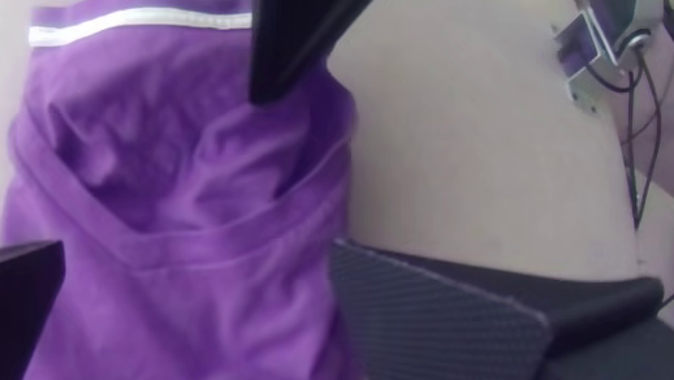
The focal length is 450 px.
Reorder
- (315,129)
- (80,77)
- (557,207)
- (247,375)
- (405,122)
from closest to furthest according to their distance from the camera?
(80,77) → (247,375) → (315,129) → (405,122) → (557,207)

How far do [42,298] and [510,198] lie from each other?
1.064 ft

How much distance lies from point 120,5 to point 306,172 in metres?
0.11

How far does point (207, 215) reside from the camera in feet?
0.58

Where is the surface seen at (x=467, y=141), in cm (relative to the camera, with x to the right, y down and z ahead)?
(10.2, -3.4, 33.4)

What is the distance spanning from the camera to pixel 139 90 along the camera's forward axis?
16.0 cm

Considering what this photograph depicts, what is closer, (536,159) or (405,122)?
(405,122)

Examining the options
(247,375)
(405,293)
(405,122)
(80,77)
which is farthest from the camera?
(405,122)

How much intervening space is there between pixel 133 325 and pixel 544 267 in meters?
0.30

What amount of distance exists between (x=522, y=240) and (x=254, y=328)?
0.763 feet

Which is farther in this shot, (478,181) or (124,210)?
(478,181)

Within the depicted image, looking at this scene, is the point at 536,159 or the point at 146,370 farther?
the point at 536,159

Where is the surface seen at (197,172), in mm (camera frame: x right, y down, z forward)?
(-57, -7, 178)

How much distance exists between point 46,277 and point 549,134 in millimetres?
415

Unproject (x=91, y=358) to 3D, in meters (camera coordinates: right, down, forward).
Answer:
(-0.091, 0.070, 0.149)

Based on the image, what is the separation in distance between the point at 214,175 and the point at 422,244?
0.15 m

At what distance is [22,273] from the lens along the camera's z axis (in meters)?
0.07

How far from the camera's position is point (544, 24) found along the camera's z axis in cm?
47.7

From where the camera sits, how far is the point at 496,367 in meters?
0.06

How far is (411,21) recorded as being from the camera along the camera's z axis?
35.7cm

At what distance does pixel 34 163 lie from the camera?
0.15 m

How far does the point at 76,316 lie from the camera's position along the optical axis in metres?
0.15

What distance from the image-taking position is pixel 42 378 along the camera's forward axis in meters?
0.14
